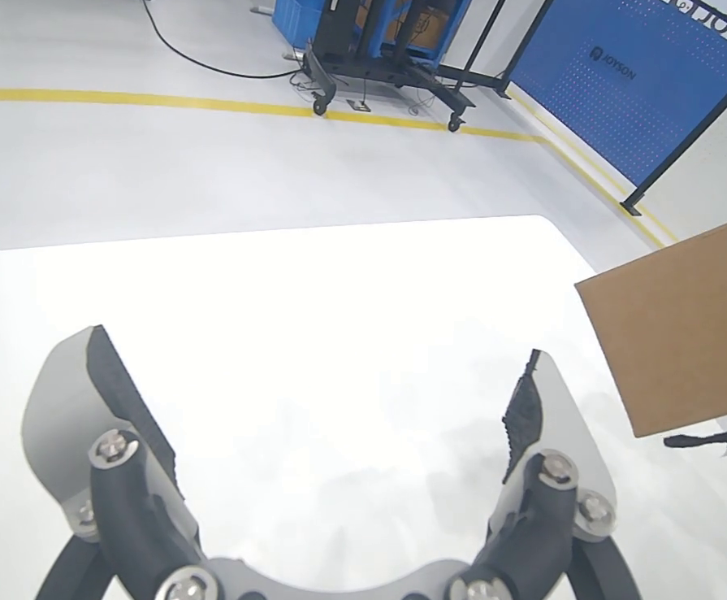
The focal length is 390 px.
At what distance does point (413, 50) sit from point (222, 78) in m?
1.530

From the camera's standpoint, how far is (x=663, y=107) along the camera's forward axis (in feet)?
8.729

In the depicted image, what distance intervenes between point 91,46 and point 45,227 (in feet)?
4.150

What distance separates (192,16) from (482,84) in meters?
2.255

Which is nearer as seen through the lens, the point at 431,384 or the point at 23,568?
the point at 23,568

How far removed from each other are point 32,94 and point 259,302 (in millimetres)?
1734

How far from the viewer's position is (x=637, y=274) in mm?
190

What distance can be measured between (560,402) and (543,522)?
0.124 ft

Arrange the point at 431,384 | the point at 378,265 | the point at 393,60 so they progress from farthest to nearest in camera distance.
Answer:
the point at 393,60 → the point at 378,265 → the point at 431,384

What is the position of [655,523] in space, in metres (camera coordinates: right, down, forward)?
(0.336, 0.253, 0.422)

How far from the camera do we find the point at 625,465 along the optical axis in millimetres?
459

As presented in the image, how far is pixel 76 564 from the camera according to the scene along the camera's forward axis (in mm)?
64

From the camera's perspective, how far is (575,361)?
0.546 meters

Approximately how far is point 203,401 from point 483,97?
11.847 feet

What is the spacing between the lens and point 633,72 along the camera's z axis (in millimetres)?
2780

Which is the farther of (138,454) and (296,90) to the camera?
(296,90)

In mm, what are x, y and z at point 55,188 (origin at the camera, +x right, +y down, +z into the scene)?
(-964, -356, 1162)

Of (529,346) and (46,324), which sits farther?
(529,346)

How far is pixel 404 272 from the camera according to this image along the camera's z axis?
51.6cm

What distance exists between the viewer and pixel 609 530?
7.4 centimetres

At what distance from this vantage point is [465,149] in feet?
8.132

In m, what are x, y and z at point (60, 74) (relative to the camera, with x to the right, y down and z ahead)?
(-1.255, -0.945, 1.549)

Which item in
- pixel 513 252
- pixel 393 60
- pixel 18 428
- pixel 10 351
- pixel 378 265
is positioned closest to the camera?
pixel 18 428
